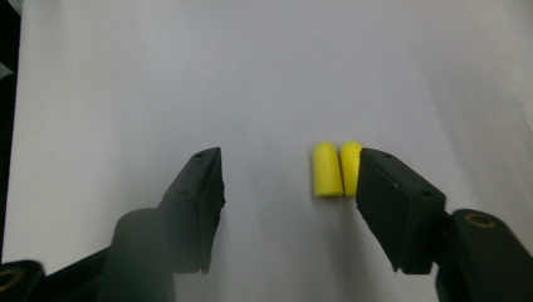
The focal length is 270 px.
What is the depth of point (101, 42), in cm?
15.9
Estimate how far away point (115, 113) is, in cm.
14.6
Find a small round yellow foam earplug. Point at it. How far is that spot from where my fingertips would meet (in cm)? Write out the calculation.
Where the fingertips would meet: at (287, 166), depth ≈ 11.2 cm
Small round yellow foam earplug: at (326, 171), depth ≈ 12.0 cm
Ahead = object depth - fingertip depth = 12.0 - 11.2 = 0.8 cm
Right of the fingertips ≈ 1.8 cm
Down from the fingertips ≈ 0.3 cm
Straight-line distance = sqrt(ahead^2 + right^2 + down^2) = sqrt(0.8^2 + 1.8^2 + 0.3^2) = 2.0 cm
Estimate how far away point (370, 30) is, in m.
0.15
